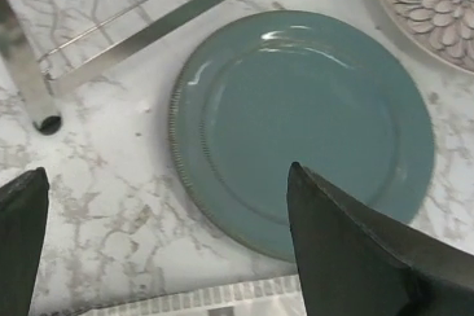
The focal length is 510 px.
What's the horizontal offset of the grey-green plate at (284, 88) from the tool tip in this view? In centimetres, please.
10.1 centimeters right.
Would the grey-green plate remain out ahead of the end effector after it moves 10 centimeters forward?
Yes.
